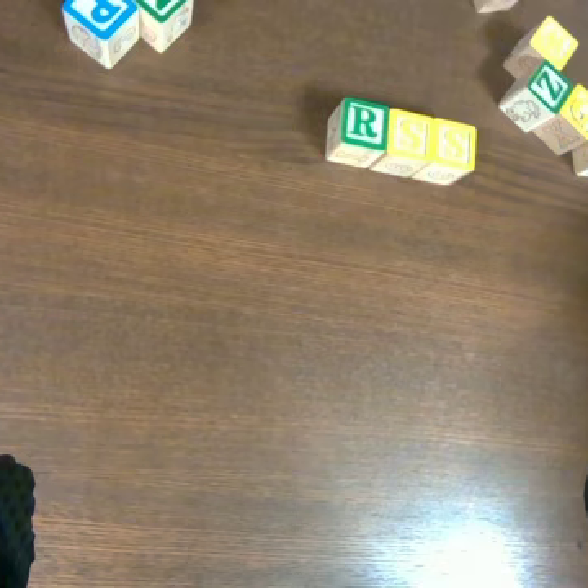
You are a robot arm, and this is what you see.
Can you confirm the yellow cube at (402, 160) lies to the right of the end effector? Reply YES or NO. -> YES
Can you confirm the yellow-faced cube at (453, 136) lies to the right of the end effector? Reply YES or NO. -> YES
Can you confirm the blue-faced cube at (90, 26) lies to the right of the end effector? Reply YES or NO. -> NO
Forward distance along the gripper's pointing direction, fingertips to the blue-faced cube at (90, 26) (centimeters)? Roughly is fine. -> 25 centimeters
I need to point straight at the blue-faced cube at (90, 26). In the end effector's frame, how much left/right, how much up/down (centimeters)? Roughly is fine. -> 11 centimeters to the left, 8 centimeters up
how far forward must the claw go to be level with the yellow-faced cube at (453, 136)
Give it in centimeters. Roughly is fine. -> 28 centimeters
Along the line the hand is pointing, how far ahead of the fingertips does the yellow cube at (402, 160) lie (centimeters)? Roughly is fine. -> 27 centimeters
